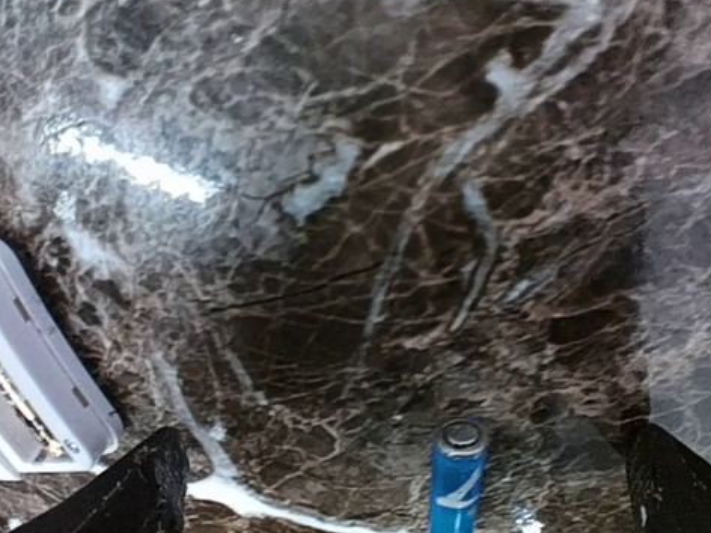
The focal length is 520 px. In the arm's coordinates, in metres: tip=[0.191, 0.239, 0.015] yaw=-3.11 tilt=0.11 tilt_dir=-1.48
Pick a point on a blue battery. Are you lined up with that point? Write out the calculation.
Blue battery: pixel (461, 440)
Where the gripper would land: (408, 453)
Gap right in the picture: about 0.009 m
Gap up in the picture: about 0.011 m
Picture right, in the arm's axes = (cos(yaw), sin(yaw)) = (cos(-3.11), sin(-3.11)) = (-1.000, -0.032)
Picture up, in the arm's axes = (-sin(yaw), cos(yaw)) = (0.032, -1.000)
Move = gap right * picture right + gap up * picture up = 0.009 * (-1.000, -0.032) + 0.011 * (0.032, -1.000) = (-0.009, -0.011) m
New position = tip + move = (0.191, 0.239) + (-0.009, -0.011) = (0.182, 0.228) m
Distance to move = sqrt((-0.009)^2 + (-0.011)^2) = 0.014 m
Lined up (within 0.02 m)? 0.014 < 0.02, so yes
